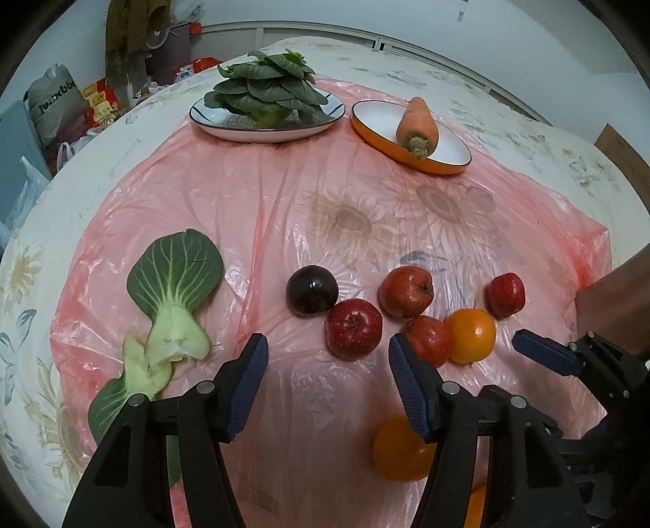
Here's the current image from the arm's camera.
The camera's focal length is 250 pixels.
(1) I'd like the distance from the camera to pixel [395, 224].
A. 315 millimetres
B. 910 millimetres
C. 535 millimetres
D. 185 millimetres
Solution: D.
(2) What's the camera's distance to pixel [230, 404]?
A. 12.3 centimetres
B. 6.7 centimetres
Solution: B.
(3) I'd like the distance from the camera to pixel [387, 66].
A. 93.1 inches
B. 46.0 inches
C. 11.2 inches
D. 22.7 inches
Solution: D.
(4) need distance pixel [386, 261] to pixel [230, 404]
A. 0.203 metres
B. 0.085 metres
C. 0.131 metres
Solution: C.
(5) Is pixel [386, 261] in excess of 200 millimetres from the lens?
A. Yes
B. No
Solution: B.
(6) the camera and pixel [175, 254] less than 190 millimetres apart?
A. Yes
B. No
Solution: A.
